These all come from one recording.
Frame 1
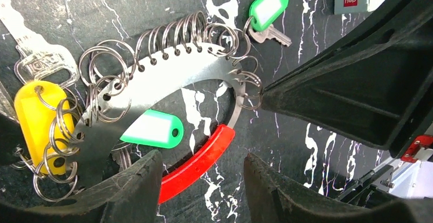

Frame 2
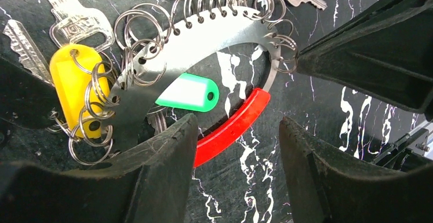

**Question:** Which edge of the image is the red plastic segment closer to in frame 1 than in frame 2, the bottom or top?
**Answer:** Bottom

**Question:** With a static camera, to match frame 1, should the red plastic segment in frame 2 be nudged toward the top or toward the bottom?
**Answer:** Toward the bottom

